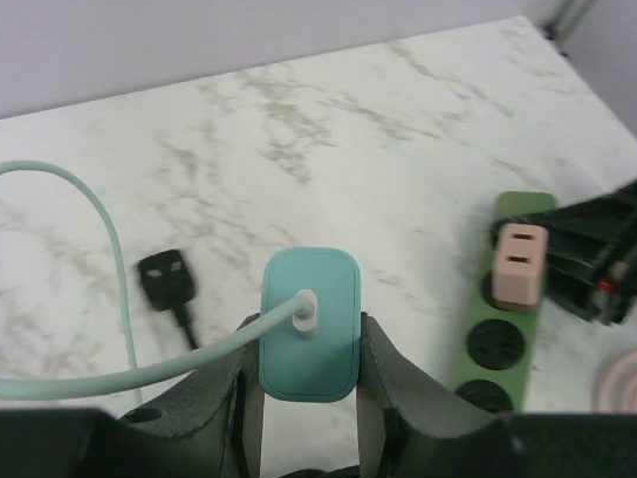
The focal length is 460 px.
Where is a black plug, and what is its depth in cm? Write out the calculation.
Location: (166, 280)
Endpoints: (155, 309), (196, 292)
Span in pixels = sqrt((196 - 155)^2 + (309 - 292)^2) = 44 px
Actual span ≈ 2.9 cm
Depth = focal length * actual span / span in pixels = 460 * 2.9 / 44 = 30.3 cm
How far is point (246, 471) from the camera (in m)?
0.105
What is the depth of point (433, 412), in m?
0.076
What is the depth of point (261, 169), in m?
0.380
